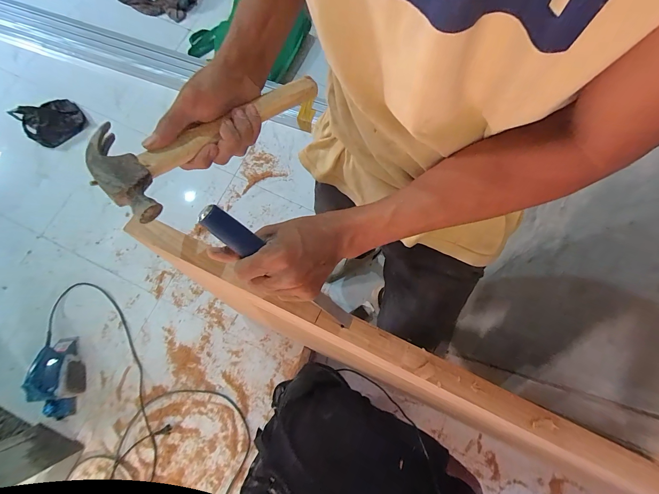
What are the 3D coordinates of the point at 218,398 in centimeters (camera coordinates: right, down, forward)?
(-40.6, 55.5, 110.1)

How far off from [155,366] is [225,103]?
3.704 ft

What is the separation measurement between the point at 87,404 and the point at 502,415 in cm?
134.4

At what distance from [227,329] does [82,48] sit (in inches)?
55.62

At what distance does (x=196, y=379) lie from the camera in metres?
1.12

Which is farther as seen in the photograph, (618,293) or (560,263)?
(560,263)

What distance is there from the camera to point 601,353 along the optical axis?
480 millimetres

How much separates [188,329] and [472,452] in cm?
111.8

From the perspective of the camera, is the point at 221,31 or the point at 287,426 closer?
the point at 287,426

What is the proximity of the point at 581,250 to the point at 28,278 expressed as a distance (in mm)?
1789

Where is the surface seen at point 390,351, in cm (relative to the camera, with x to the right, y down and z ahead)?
(8.0, 13.9, 39.7)

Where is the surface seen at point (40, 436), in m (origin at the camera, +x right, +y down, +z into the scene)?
(-0.959, 0.630, 0.996)

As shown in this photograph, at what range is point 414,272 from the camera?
497mm

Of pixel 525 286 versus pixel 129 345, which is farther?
pixel 129 345

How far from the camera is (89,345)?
1.12 m

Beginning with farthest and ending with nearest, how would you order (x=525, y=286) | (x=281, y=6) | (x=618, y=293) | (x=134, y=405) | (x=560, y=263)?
(x=134, y=405) > (x=525, y=286) > (x=560, y=263) > (x=618, y=293) > (x=281, y=6)

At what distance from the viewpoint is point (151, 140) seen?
11.63 inches

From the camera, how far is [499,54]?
211 mm

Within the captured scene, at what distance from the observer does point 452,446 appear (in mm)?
1058

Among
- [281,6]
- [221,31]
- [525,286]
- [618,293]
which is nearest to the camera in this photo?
[281,6]

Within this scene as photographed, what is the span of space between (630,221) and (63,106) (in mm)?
1925

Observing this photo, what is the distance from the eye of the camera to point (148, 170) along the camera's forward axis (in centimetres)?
29.1

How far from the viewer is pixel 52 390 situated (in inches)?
40.76
